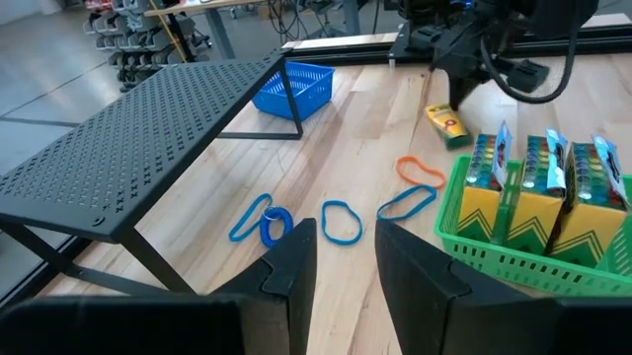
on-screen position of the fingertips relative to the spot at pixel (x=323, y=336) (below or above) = above
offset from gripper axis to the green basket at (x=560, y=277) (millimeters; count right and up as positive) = [+172, -95]
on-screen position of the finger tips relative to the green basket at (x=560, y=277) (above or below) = above
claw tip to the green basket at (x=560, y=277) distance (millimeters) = 223
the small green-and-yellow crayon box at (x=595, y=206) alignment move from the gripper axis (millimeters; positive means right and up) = [+172, -32]
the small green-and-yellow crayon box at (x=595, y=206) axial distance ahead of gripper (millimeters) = 94
